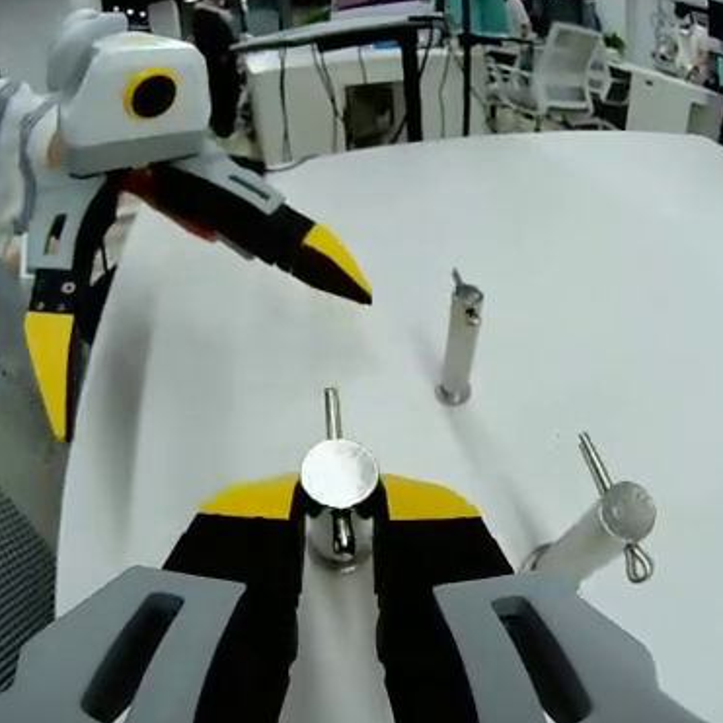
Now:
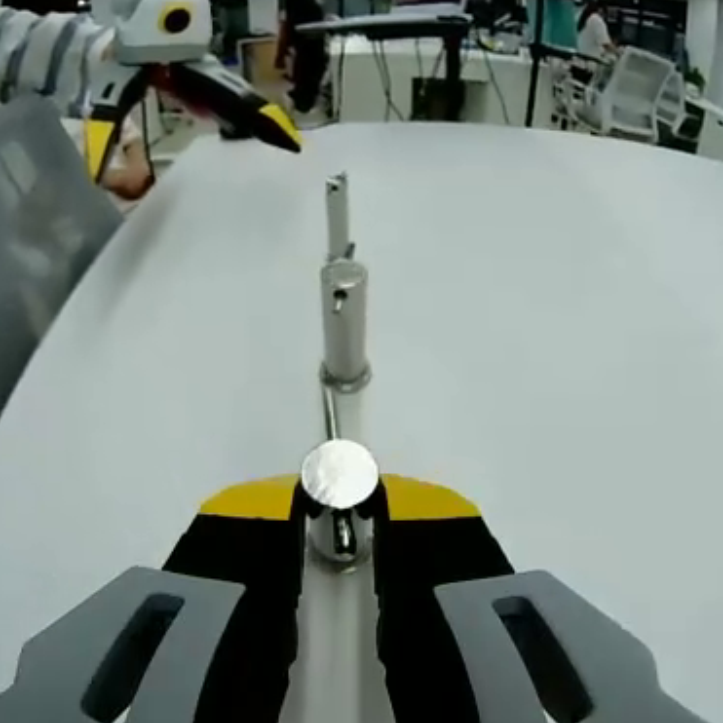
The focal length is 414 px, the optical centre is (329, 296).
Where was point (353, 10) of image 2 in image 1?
[262, 26]
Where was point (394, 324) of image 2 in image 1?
[568, 474]
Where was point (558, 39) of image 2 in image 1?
[489, 26]
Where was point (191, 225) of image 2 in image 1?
[196, 352]
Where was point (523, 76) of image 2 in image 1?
[452, 69]
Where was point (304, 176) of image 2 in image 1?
hidden
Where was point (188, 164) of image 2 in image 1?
[147, 241]
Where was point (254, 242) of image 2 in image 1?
[309, 375]
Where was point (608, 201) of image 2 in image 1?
[649, 216]
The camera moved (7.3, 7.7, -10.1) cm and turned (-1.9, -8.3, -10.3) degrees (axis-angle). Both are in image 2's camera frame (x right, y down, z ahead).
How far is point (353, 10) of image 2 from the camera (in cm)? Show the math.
Match in image 1: (262, 26)
Lens distortion: too large to triangulate
Estimated depth: about 450.5 cm
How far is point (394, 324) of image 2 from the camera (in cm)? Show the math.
Match in image 1: (568, 474)
Lens distortion: too large to triangulate
Estimated depth: about 23.7 cm
